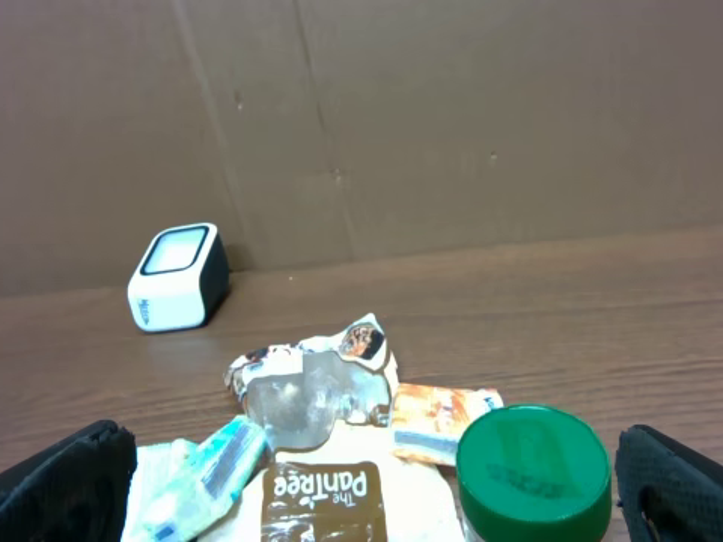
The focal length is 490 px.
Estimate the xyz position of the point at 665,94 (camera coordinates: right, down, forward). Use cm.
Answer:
(32.3, -18.9, 50.1)

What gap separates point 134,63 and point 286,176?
0.743 ft

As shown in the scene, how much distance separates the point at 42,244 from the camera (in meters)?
0.77

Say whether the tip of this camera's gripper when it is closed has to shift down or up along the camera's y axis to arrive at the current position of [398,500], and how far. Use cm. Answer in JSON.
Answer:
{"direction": "down", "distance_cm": 9.9}

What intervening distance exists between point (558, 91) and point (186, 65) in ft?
1.42

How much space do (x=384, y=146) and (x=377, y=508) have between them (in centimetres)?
42.1

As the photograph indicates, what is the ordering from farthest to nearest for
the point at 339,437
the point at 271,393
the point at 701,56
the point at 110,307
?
the point at 110,307 → the point at 701,56 → the point at 271,393 → the point at 339,437

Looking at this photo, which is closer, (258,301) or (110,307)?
(258,301)

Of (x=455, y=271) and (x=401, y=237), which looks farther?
(x=401, y=237)

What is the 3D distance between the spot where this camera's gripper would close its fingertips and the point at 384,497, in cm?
21.3

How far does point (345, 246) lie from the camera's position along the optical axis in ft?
2.16

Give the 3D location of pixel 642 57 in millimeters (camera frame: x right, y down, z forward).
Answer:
(293, -222, 490)

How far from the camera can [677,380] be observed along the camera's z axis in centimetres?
34.4

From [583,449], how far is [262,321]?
40.9 cm

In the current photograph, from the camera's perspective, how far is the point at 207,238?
0.61 metres

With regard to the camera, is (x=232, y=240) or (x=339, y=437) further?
(x=232, y=240)

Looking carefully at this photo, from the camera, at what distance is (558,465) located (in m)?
0.20

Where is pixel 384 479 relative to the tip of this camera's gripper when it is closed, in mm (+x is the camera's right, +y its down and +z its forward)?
(10, 91, 198)

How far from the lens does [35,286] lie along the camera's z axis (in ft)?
2.63

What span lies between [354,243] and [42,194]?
0.47 m

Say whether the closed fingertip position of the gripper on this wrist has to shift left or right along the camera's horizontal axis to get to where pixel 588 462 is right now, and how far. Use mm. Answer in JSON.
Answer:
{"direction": "right", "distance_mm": 92}

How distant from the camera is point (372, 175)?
60.7cm

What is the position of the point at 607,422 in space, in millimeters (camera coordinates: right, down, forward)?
(168, 103, 324)

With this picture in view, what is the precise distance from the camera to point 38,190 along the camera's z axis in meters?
0.73

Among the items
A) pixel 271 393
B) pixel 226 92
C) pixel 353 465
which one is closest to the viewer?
pixel 353 465

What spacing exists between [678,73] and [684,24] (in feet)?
0.15

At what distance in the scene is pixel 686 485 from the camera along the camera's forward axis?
2.80 inches
